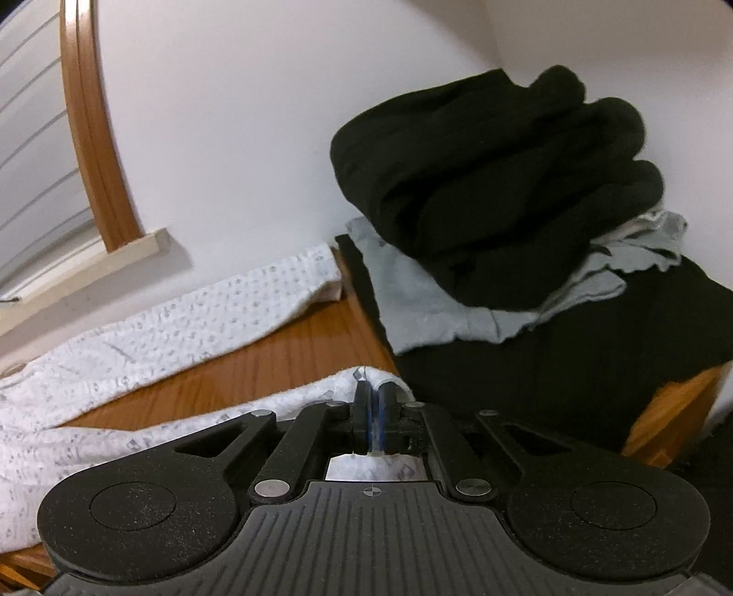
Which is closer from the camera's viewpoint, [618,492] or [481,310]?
[618,492]

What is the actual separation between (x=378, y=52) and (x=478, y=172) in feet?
1.121

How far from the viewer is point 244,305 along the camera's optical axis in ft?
1.229

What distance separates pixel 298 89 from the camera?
1.256 ft

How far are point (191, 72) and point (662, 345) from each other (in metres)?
0.580

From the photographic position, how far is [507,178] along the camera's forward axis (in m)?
0.189

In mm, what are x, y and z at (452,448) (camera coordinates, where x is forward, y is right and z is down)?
(72, 17, 31)

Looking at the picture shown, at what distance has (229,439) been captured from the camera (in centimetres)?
7.7

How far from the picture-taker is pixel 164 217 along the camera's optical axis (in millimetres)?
406

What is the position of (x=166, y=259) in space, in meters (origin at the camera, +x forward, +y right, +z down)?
(0.432, -0.307, -0.075)

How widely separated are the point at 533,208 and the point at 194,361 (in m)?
0.308

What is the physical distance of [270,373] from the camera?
263mm

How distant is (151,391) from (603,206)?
0.416m

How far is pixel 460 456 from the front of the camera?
0.222 feet

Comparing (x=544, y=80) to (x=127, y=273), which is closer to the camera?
(x=544, y=80)

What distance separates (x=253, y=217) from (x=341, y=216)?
126 mm

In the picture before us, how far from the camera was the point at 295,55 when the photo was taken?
359 millimetres

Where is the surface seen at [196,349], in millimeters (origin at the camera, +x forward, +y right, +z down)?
(312, -182, 40)

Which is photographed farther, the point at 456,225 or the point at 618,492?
the point at 456,225

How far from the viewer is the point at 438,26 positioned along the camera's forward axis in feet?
1.237

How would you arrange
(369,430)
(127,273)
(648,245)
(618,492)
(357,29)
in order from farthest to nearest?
(127,273) > (357,29) > (648,245) > (369,430) > (618,492)

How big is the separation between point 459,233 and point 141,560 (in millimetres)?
197

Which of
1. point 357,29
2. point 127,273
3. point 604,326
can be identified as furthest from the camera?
point 127,273
